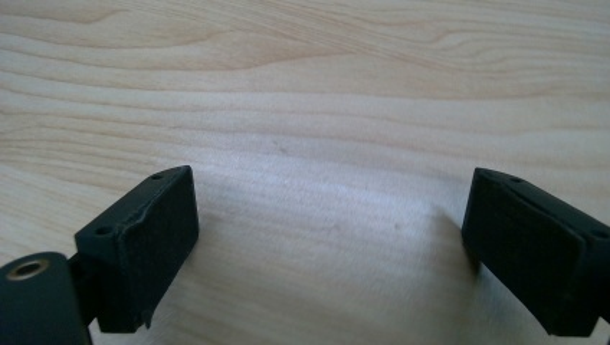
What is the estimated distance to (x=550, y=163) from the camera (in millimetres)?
112

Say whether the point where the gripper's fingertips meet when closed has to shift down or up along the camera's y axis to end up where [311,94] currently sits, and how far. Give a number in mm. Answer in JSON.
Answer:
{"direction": "up", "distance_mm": 38}

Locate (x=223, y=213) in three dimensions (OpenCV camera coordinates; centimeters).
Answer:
(-2.6, 1.4, 10.2)

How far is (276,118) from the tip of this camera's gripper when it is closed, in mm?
34

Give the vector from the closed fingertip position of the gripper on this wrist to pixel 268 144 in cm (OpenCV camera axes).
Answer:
(-2.2, -1.7, 0.2)

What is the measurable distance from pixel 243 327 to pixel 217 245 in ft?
0.08

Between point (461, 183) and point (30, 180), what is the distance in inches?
5.85

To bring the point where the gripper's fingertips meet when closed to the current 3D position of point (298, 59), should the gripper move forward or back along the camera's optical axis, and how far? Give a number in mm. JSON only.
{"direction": "forward", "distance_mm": 20}

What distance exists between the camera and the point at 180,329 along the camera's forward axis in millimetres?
87

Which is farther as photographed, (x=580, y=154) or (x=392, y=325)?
(x=580, y=154)

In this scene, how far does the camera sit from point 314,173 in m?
0.11

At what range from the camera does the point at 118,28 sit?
14.1 cm

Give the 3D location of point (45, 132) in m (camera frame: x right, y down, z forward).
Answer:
(-0.097, -0.015, 0.116)

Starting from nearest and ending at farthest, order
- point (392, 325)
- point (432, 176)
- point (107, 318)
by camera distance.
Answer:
point (107, 318) < point (392, 325) < point (432, 176)

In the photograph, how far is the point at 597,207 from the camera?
104 mm

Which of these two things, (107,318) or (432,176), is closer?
(107,318)

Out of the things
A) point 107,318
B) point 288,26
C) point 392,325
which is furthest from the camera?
point 288,26

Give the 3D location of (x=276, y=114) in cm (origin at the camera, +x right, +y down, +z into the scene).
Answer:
(-1.0, -2.2, 12.0)

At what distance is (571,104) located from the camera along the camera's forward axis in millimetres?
123

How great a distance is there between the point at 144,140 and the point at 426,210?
0.10m

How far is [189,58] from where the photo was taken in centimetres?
13.3

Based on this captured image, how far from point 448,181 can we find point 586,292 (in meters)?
0.05

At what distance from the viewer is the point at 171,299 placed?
91 mm

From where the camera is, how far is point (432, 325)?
88mm

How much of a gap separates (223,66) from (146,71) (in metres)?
0.03

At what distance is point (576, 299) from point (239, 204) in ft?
0.28

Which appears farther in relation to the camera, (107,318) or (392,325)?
(392,325)
